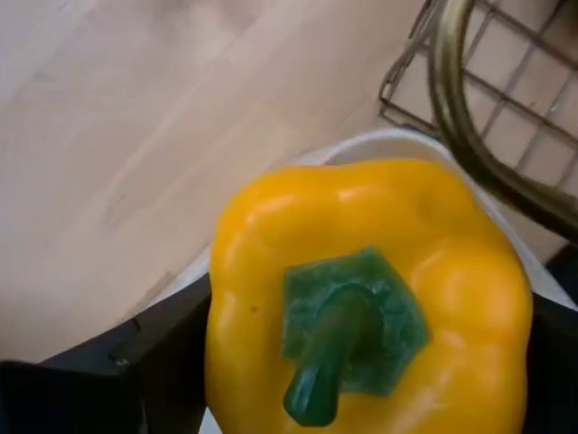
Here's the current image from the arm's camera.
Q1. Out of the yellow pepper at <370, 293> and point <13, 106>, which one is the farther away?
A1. Farther: point <13, 106>

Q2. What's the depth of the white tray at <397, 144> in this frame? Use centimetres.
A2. 16.7 cm from the camera.

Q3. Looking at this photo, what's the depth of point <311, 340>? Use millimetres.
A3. Looks like 70 mm.

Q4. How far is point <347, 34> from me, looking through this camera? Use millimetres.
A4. Around 169 mm.

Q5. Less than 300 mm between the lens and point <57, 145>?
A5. Yes

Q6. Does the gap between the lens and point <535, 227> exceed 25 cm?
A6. No

